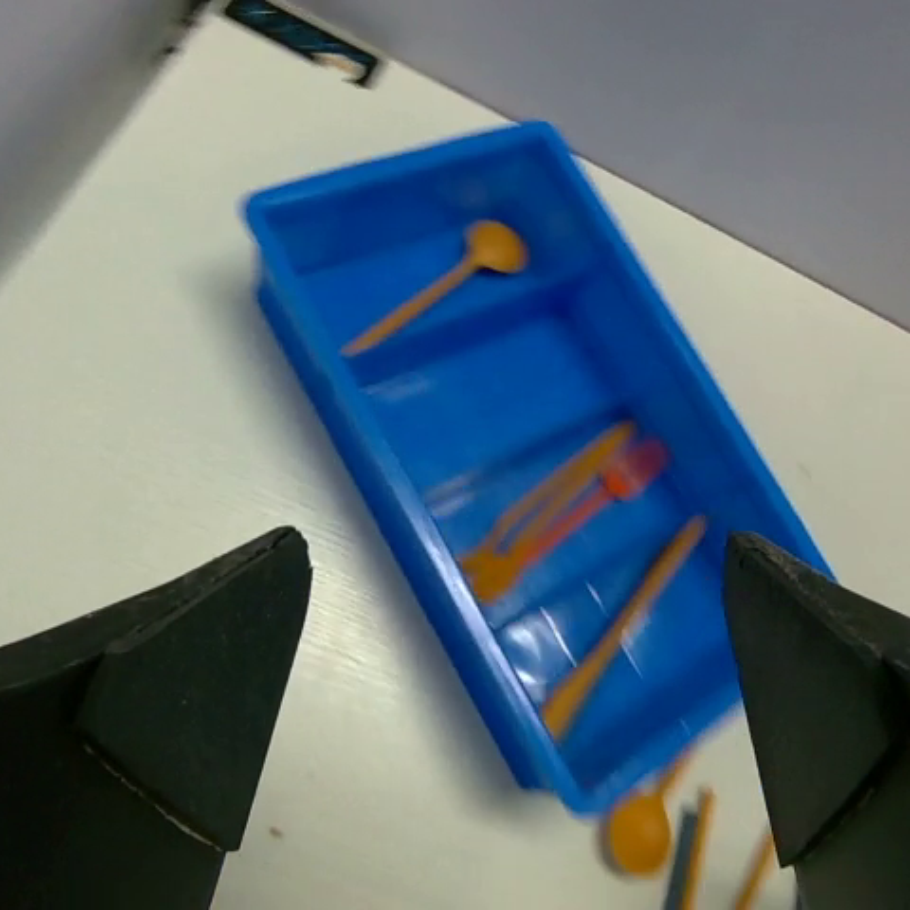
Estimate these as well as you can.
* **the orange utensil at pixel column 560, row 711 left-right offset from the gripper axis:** Right 17 mm
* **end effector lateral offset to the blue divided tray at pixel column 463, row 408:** Left 43 mm
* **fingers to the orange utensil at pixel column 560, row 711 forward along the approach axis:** 75 mm
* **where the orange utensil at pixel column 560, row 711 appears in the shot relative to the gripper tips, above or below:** Below
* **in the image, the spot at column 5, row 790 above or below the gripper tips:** Below
